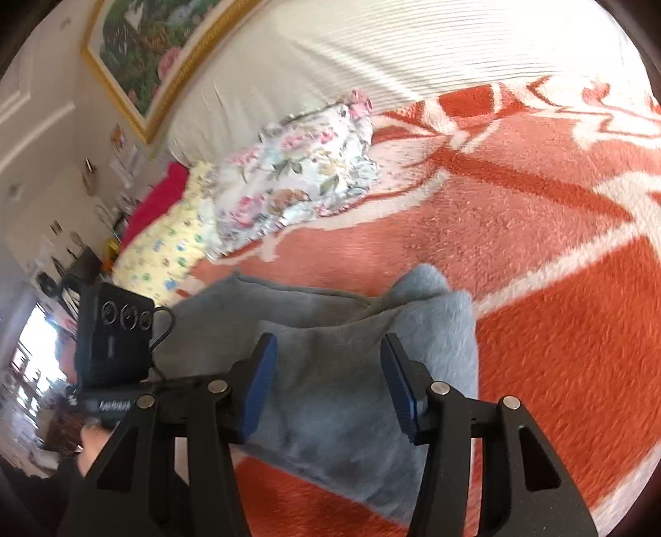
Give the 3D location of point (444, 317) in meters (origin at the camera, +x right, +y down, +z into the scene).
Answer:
(0.065, 0.026, 0.130)

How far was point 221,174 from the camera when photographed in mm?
577

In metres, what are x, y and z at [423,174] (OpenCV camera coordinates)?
(0.144, -0.148, 0.347)

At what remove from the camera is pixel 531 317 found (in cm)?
13.8

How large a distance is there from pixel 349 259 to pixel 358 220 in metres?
0.073

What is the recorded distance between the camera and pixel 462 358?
0.119 metres

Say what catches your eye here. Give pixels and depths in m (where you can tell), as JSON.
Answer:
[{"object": "pants", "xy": [355, 396]}, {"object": "white ribbed headboard", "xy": [372, 54]}, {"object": "gold-framed painting", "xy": [144, 45]}, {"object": "floral pillow", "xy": [298, 177], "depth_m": 0.439}]

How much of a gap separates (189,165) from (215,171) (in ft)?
0.691

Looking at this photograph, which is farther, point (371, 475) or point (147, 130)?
point (147, 130)

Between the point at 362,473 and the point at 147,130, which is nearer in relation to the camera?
the point at 362,473

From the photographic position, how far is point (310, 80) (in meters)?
0.431

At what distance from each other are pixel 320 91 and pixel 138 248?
64.4 centimetres

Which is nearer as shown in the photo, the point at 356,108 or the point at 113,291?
the point at 113,291

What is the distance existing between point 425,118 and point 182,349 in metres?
0.614

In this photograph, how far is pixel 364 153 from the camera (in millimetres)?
464

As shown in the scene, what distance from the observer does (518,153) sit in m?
0.233

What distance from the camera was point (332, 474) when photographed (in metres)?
0.143

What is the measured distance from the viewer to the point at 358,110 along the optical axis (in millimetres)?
460
